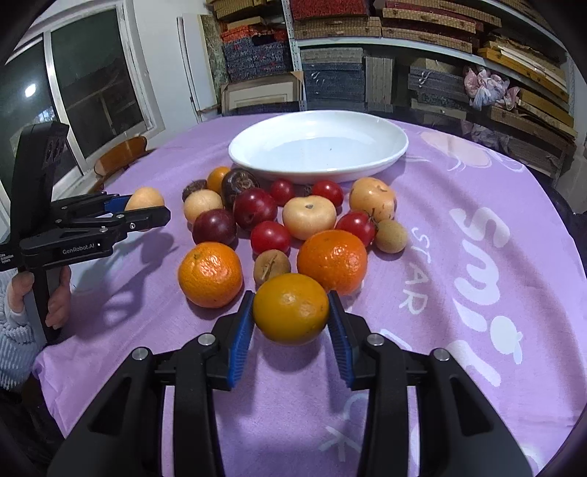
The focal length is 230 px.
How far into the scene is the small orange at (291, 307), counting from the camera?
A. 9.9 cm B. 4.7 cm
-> A. 9.9 cm
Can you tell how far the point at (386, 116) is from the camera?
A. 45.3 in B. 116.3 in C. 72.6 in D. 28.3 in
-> A. 45.3 in
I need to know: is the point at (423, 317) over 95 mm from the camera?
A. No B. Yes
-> B. Yes
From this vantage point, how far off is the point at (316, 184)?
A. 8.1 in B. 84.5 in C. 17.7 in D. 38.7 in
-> A. 8.1 in
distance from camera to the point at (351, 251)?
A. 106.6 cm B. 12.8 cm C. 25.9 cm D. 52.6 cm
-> B. 12.8 cm
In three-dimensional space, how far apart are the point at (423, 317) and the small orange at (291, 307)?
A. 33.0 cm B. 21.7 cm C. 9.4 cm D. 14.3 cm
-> C. 9.4 cm
